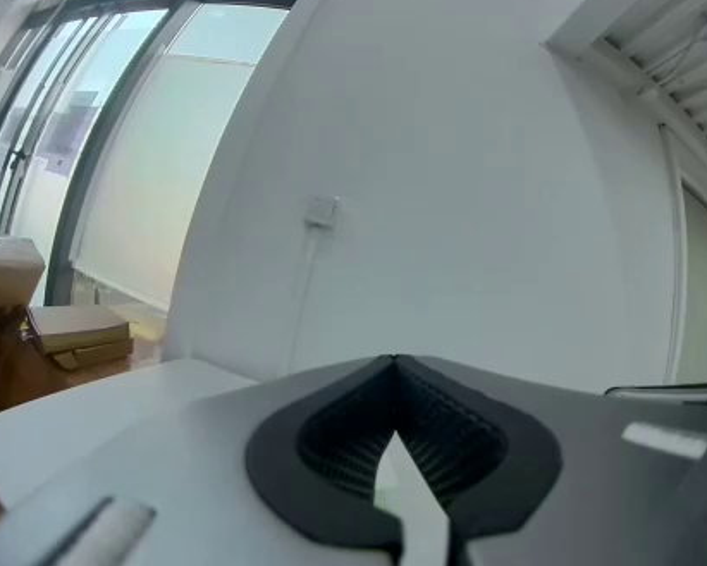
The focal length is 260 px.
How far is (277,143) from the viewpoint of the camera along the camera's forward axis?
718 mm

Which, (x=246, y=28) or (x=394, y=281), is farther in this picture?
(x=246, y=28)

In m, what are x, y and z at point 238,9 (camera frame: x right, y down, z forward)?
(-0.823, -1.639, 1.024)

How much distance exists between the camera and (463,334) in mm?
756

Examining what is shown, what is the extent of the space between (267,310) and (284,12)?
1696mm

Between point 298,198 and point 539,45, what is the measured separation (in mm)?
1412

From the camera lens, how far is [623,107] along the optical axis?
766 mm

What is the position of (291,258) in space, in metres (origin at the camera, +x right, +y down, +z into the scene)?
(-0.176, -0.065, 0.735)

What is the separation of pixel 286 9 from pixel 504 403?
1.970 m

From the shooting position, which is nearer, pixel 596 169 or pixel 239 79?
pixel 596 169

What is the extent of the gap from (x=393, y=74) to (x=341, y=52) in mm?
214

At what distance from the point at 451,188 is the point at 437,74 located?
1.541 ft

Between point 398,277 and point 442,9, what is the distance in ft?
4.036

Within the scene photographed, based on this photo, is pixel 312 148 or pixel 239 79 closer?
pixel 312 148

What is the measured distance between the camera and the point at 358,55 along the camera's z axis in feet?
2.338

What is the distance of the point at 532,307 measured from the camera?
0.764 m

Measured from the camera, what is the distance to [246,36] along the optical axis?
3.383 feet

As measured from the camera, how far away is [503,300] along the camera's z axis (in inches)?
29.87

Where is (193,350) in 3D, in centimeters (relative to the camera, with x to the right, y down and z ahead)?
(-46.5, 20.7, 72.3)

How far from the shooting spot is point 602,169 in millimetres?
766

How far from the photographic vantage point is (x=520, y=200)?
2.464 ft
